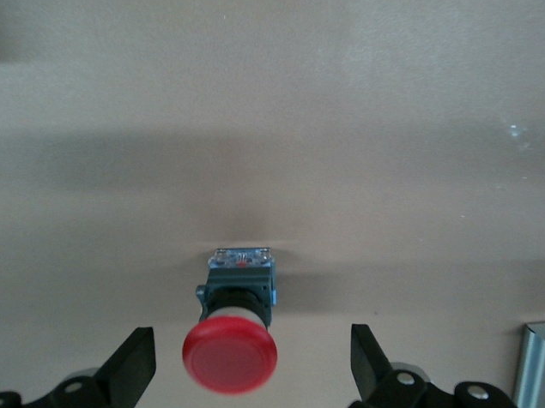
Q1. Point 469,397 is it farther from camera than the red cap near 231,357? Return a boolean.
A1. False

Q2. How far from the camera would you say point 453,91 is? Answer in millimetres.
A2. 177 millimetres.

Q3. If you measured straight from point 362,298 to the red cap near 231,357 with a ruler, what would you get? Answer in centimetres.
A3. 11.0 centimetres.

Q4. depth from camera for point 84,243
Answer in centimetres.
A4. 19.6 centimetres.

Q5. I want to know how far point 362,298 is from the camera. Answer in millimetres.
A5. 213 millimetres.

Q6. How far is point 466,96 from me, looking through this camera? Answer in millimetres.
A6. 178 millimetres.

